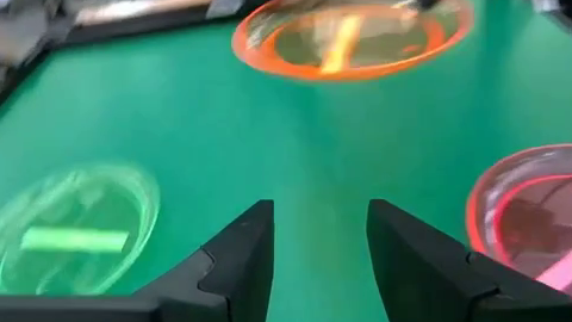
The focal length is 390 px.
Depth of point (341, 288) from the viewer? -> 25 centimeters
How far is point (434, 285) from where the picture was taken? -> 7 centimeters
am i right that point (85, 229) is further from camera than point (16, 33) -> no
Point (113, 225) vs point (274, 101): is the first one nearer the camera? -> yes
